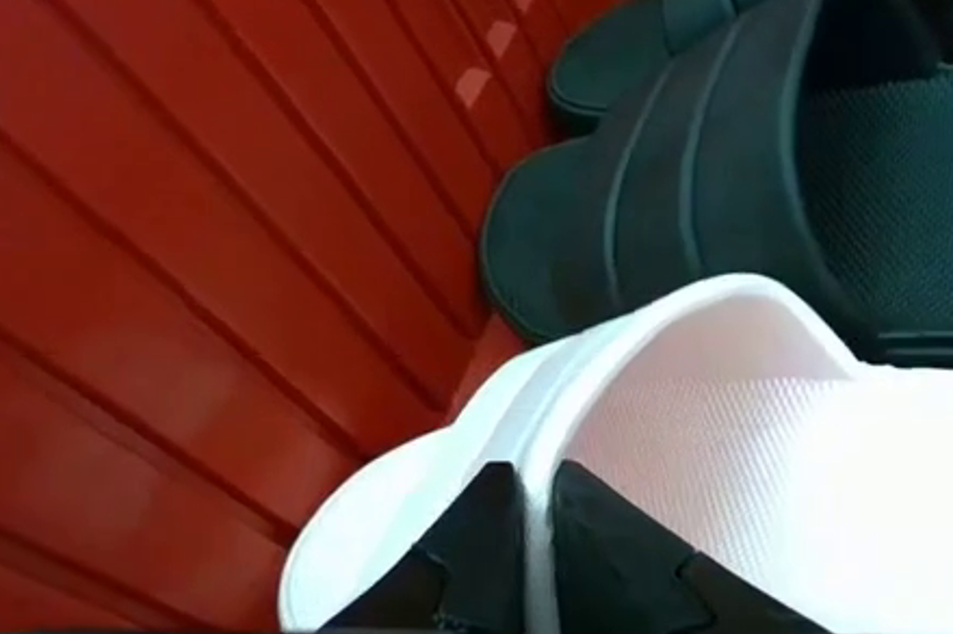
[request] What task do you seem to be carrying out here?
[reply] I seem to be gripping the strap of a white slide sandal, either to pick it up or to put it in place beside the dark ones.
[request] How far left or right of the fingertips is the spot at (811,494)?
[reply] About 60 millimeters right, I think.
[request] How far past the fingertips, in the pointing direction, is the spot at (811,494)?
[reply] 29 millimeters or so.
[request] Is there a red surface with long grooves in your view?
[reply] Yes, a red grooved surface fills the left side of the view.
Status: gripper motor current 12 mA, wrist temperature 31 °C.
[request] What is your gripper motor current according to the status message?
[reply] The gripper motor current is 12 mA.
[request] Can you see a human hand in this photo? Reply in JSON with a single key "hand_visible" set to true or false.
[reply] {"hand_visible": false}
